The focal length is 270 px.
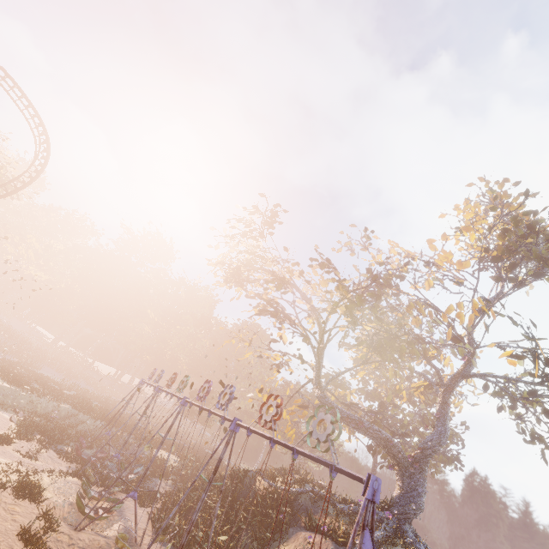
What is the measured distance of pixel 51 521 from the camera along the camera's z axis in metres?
11.2

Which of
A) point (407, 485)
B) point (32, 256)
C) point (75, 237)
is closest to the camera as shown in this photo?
point (407, 485)

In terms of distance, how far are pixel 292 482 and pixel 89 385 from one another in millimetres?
53215

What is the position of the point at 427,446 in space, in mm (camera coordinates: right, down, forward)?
(10616, 11924, 19031)

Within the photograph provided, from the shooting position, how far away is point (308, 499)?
17.5 meters

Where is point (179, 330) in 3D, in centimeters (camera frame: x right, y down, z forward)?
(-2652, 1572, 7681)

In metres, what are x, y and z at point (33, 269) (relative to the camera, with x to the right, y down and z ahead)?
(-56.96, -1.11, 64.75)

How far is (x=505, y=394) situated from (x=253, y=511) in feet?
80.1

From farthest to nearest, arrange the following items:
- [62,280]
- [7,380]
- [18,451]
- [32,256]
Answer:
1. [62,280]
2. [32,256]
3. [7,380]
4. [18,451]

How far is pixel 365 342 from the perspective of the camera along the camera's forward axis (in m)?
23.0

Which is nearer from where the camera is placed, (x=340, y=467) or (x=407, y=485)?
(x=340, y=467)

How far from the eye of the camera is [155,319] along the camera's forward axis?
69188mm

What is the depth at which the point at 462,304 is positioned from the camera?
518 inches

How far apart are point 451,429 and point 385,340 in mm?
28258

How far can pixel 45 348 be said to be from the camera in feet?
193

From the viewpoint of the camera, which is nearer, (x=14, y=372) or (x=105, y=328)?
(x=14, y=372)

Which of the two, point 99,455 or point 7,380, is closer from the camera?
point 99,455

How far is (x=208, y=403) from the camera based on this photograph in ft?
154

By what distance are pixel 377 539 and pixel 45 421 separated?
26203 millimetres

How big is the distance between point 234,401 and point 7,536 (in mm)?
58393

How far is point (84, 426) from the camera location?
86.3 feet

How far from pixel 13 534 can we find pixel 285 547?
37.7 ft

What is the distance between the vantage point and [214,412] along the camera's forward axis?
1191 cm
